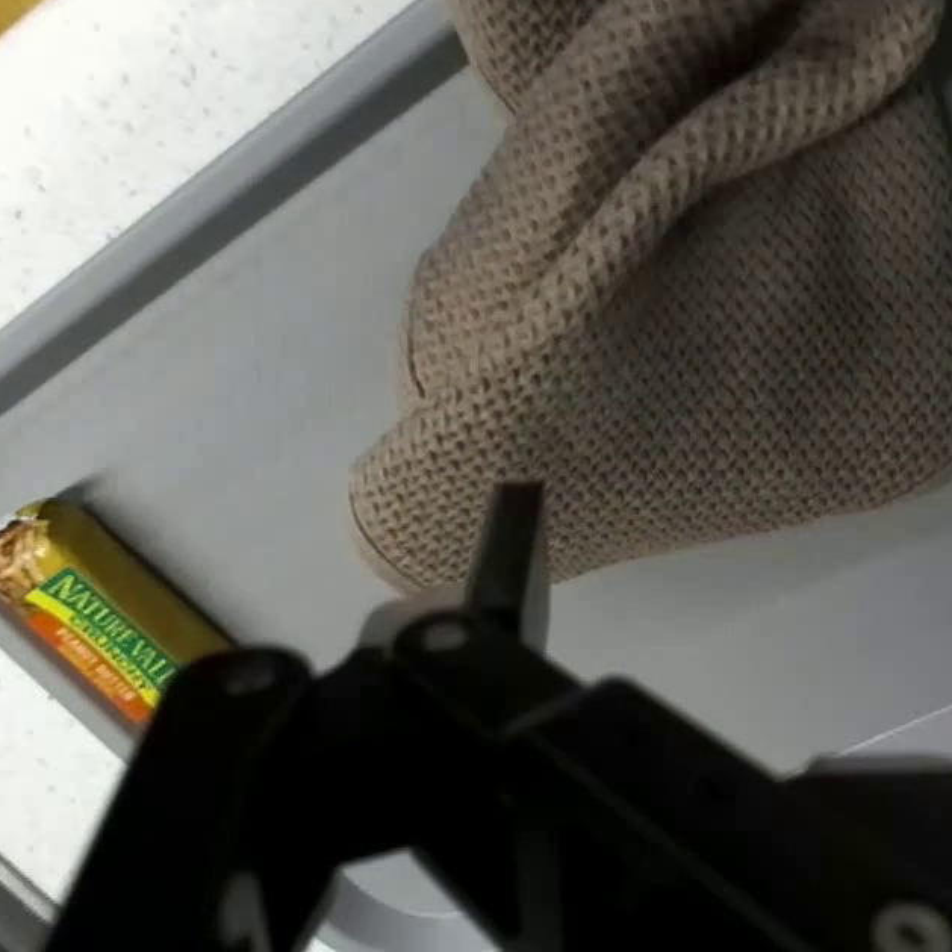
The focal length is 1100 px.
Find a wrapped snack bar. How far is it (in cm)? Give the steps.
Location: (97, 621)
Opposite edges: (44, 650), (139, 554)
Size in the image = √((139 − 44)² + (650 − 554)²) = 135 px
Real size ≈ 4.6 cm
Depth = focal length × real size / size in the image = 1100 × 4.6 / 135 = 37.5 cm
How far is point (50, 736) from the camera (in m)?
0.440
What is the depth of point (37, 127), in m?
0.329
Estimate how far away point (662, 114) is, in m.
0.241
